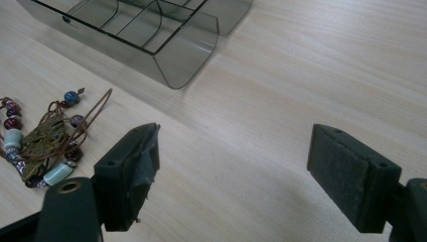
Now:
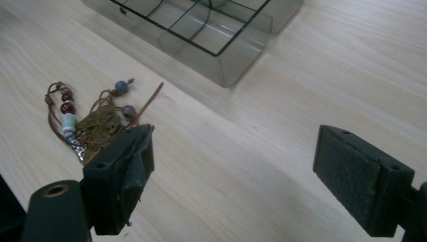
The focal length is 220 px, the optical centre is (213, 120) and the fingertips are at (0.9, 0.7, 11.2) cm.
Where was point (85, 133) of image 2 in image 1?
[29, 148]
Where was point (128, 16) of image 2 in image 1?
[73, 25]
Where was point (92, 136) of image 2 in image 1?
[35, 149]
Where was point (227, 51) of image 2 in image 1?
[166, 50]
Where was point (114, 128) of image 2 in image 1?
[58, 138]
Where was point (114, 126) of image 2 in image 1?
[58, 136]
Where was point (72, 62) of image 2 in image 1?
[22, 77]
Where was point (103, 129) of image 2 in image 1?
[46, 140]
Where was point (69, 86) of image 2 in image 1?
[17, 101]
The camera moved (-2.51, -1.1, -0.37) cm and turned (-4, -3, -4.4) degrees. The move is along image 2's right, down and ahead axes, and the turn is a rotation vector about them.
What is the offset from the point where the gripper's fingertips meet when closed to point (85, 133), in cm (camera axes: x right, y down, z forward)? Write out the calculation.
Same point in image 1: (29, 148)
Lens distortion: small
Without the rotation = (29, 148) rotated by (4, 3, 4.4) degrees = (48, 119)
Shift in x = 48 - 85 = -37 px
Pixels from centre = 48 - 213 = -165 px
Depth = (focal length · move right - pixels from centre · move ahead) / shift = (220 · (-2.51) - (-165) · (-0.37)) / (-37) = (-552.2 - 61.05) / (-37) = -613.25 / (-37) = 16.6 cm
Right of the camera = (x - centre x) · depth / focal length = (85 - 213) · 16.6 / 220 = -9.7 cm
Down from the camera = (y - centre y) · depth / focal length = (133 - 120) · 16.6 / 220 = 1.0 cm
Offset = (right, down, depth) - fingertips = (-9.7, 1.0, 16.6) - (0.9, 0.7, 11.2) = (-10.6, 0.3, 5.4) cm
Between the fingers? no
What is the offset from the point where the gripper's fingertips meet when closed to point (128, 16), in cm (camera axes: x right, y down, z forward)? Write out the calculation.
Same point in image 1: (73, 25)
Lens distortion: small
Without the rotation = (73, 25) rotated by (4, 3, 4.4) degrees = (92, -1)
Shift in x = 92 - 128 = -36 px
Pixels from centre = 92 - 213 = -121 px
Depth = (focal length · move right - pixels from centre · move ahead) / shift = (220 · (-2.51) - (-121) · (-0.37)) / (-36) = (-552.2 - 44.77) / (-36) = -596.97 / (-36) = 16.6 cm
Right of the camera = (x - centre x) · depth / focal length = (128 - 213) · 16.6 / 220 = -6.4 cm
Down from the camera = (y - centre y) · depth / focal length = (16 - 120) · 16.6 / 220 = -7.8 cm
Offset = (right, down, depth) - fingertips = (-6.4, -7.8, 16.6) - (0.9, 0.7, 11.2) = (-7.3, -8.5, 5.4) cm
Between the fingers? no
